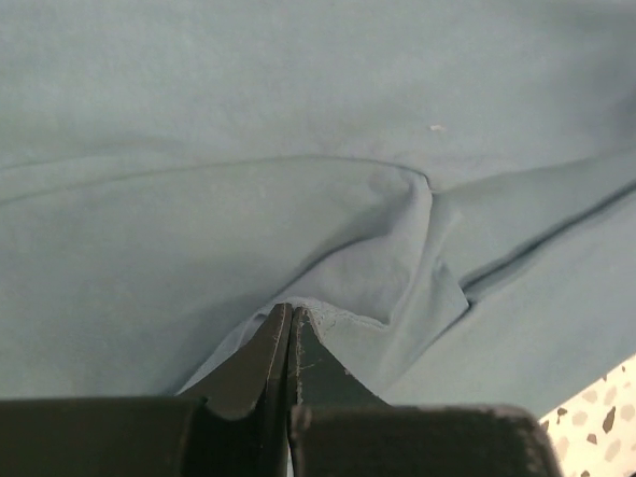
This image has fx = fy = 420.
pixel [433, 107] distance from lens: 0.213 m.
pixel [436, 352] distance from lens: 0.236 m.
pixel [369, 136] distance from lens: 0.202 m.
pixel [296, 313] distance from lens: 0.132 m.
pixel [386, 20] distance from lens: 0.197 m.
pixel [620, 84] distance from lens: 0.260 m.
